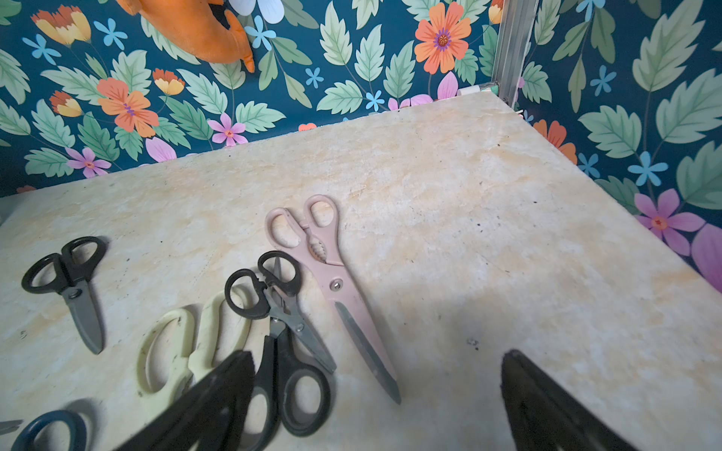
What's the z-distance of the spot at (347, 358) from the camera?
0.177 metres.
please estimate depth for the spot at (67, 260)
0.272 metres.
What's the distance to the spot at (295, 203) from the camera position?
0.299 metres.
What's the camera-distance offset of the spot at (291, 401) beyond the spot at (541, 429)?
0.098 metres.
